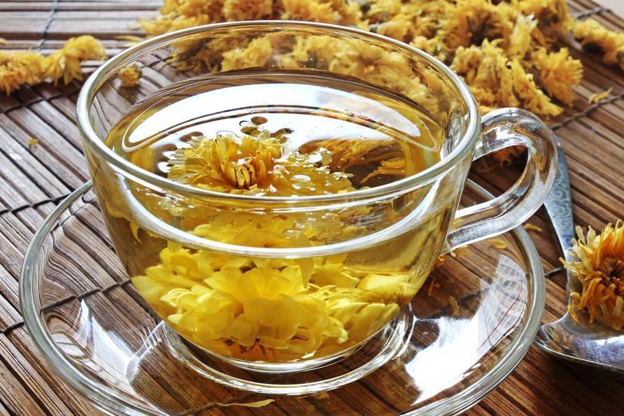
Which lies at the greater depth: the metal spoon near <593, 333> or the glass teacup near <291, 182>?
The metal spoon.
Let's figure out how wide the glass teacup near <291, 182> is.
8.7 centimetres.
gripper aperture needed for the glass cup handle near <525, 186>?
2.1 centimetres.
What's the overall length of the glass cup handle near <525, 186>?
4.2 centimetres.
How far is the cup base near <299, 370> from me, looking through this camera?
28.2 centimetres.
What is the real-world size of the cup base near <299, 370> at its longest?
5.9 centimetres.
